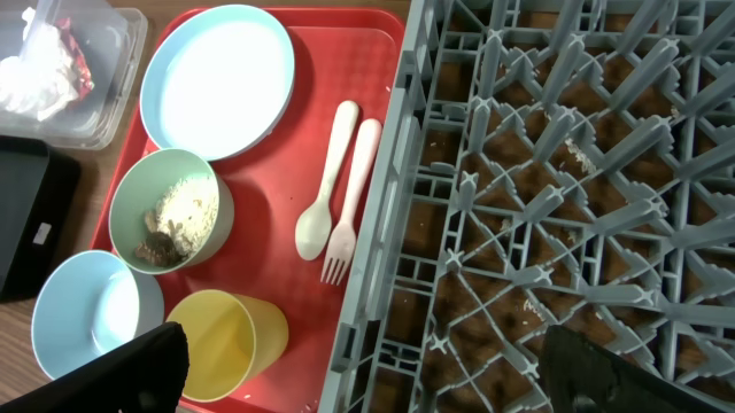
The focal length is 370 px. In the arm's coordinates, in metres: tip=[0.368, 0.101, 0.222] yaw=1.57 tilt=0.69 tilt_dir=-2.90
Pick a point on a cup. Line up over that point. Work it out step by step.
Cup: at (98, 309)
Where the gripper would land: (417, 311)
Gap right in the picture ~ -0.330 m
Gap up in the picture ~ -0.002 m
Picture right, in the arm's axes = (cos(yaw), sin(yaw)) = (cos(1.57), sin(1.57)) = (0.001, 1.000)
Picture up, in the arm's axes = (-sin(yaw), cos(yaw)) = (-1.000, 0.001)
Move = gap right * picture right + gap up * picture up = -0.330 * (0.001, 1.000) + (-0.002) * (-1.000, 0.001) = (0.002, -0.330) m
Target = tip + move = (0.368, 0.101) + (0.002, -0.330) = (0.370, -0.229) m
Length of the move = sqrt(0.002**2 + (-0.330)**2) = 0.330 m
Lined up before moving (within 0.02 m)? 0.330 >= 0.02, so no
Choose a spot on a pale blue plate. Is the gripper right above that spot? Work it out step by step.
Pale blue plate: at (218, 80)
Where the gripper would land: (417, 311)
Gap right in the picture ~ -0.214 m
Gap up in the picture ~ 0.246 m
Picture right, in the arm's axes = (cos(yaw), sin(yaw)) = (cos(1.57), sin(1.57)) = (0.001, 1.000)
Picture up, in the arm's axes = (-sin(yaw), cos(yaw)) = (-1.000, 0.001)
Move = gap right * picture right + gap up * picture up = -0.214 * (0.001, 1.000) + 0.246 * (-1.000, 0.001) = (-0.246, -0.214) m
Target = tip + move = (0.368, 0.101) + (-0.246, -0.214) = (0.122, -0.113) m
Length of the move = sqrt((-0.246)**2 + (-0.214)**2) = 0.326 m
Lined up (within 0.02 m)? 0.326 >= 0.02, so no
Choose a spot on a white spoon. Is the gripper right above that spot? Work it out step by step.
White spoon: at (315, 219)
Where the gripper would land: (417, 311)
Gap right in the picture ~ -0.092 m
Gap up in the picture ~ 0.082 m
Picture right, in the arm's axes = (cos(yaw), sin(yaw)) = (cos(1.57), sin(1.57)) = (0.001, 1.000)
Picture up, in the arm's axes = (-sin(yaw), cos(yaw)) = (-1.000, 0.001)
Move = gap right * picture right + gap up * picture up = -0.092 * (0.001, 1.000) + 0.082 * (-1.000, 0.001) = (-0.082, -0.092) m
Target = tip + move = (0.368, 0.101) + (-0.082, -0.092) = (0.286, 0.009) m
Length of the move = sqrt((-0.082)**2 + (-0.092)**2) = 0.123 m
Lined up (within 0.02 m)? 0.123 >= 0.02, so no
